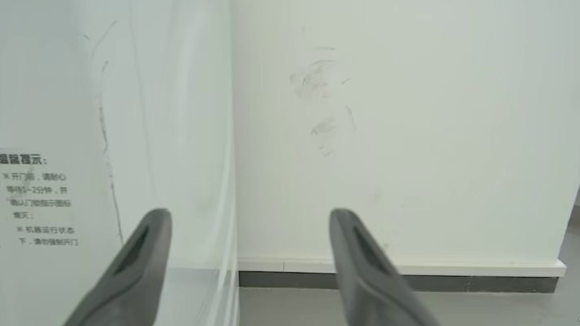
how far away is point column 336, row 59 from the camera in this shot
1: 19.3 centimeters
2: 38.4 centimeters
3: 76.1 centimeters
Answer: 3
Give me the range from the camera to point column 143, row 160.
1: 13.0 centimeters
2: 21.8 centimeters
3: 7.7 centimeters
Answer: 2
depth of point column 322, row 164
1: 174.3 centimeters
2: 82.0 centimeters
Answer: 2
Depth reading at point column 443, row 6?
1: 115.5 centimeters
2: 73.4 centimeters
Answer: 2
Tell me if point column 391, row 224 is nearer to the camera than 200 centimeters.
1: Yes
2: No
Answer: 1
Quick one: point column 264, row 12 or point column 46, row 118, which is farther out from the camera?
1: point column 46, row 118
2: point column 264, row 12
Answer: 2
